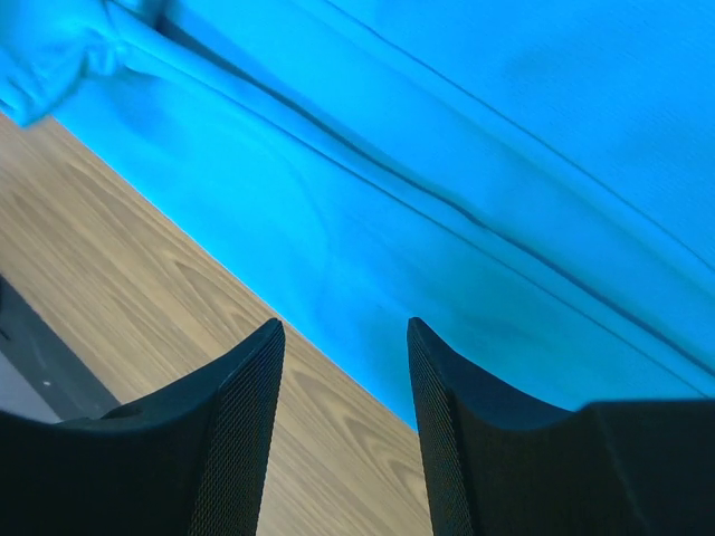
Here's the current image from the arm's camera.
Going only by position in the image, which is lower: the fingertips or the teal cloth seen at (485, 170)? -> the fingertips
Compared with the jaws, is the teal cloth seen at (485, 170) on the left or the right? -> right
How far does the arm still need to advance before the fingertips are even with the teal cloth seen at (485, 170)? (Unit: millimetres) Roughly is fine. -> 34 mm
